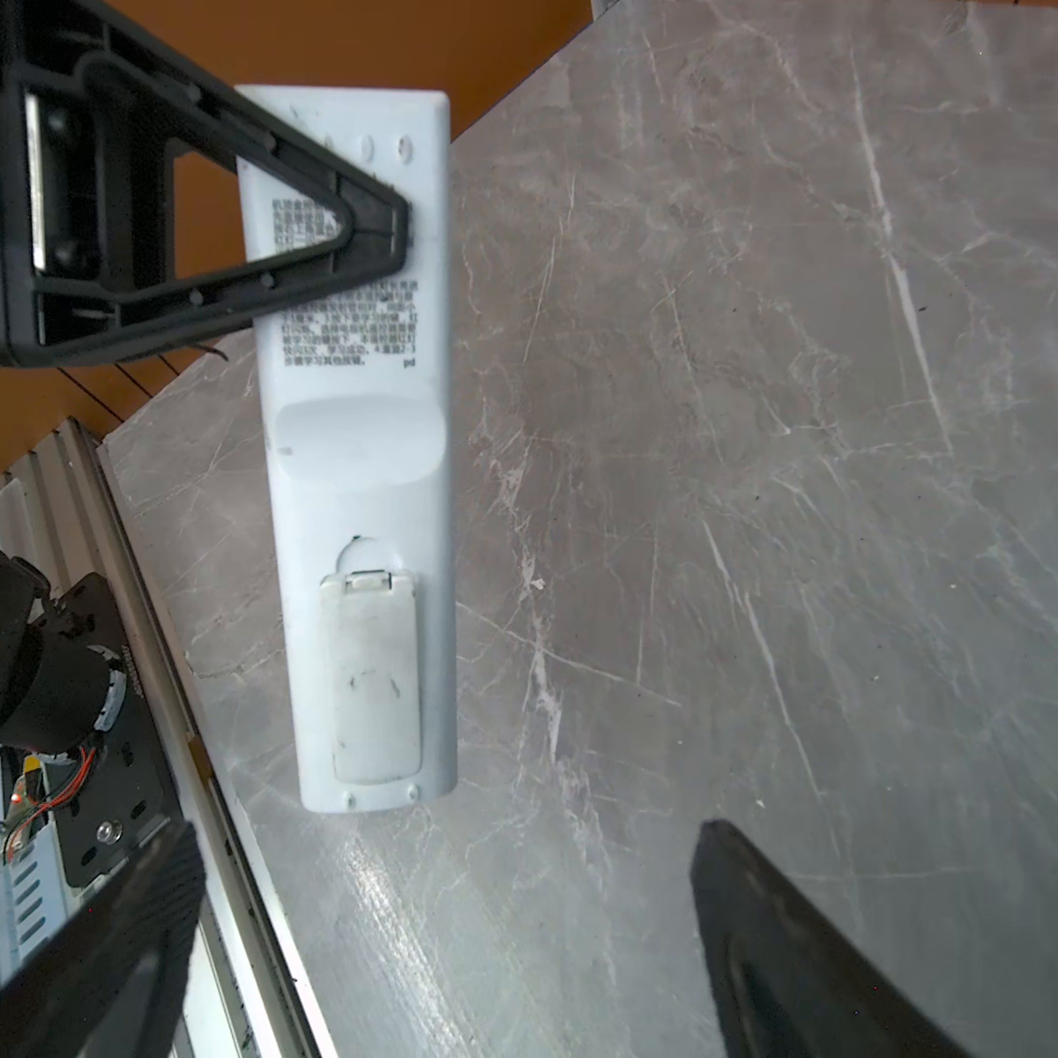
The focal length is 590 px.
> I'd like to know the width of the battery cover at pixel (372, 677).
around 2.5 centimeters
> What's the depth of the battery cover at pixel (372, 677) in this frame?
around 16.3 centimeters
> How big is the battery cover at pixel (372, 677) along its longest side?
around 6.0 centimeters
